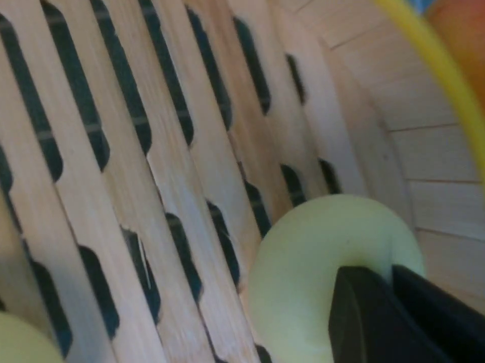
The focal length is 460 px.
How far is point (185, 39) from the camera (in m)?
0.151
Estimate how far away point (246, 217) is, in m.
0.155
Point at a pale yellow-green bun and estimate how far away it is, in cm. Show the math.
Pixel: (340, 231)
Endpoints: (259, 334), (390, 210)
Size in the image = √((390 − 259)² + (334 − 210)²) = 180 px
Actual size ≈ 5.0 cm
Depth = focal length × actual size ÷ size in the image = 460 × 5.0 ÷ 180 = 12.8 cm
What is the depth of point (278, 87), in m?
0.158
